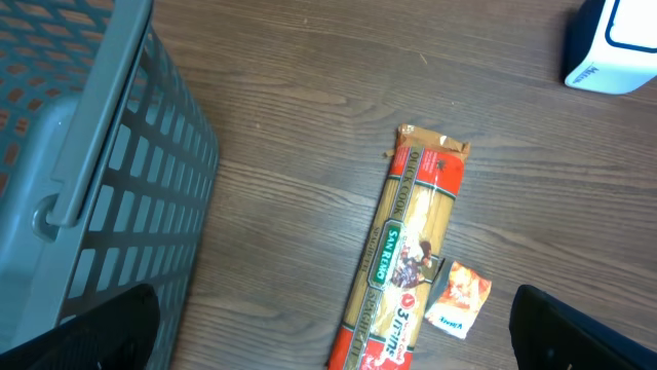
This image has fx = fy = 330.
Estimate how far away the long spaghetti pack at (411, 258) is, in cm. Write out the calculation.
Physical size ≈ 8.5 cm
Endpoints: (366, 245), (437, 267)
Size in pixels = √((437 - 366)² + (267 - 245)²) = 74 px
Distance = focal length × physical size / size in pixels = 330 × 8.5 / 74 = 37.9 cm
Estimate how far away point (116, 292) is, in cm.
22.0
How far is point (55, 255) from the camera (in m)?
0.15
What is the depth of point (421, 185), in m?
0.39
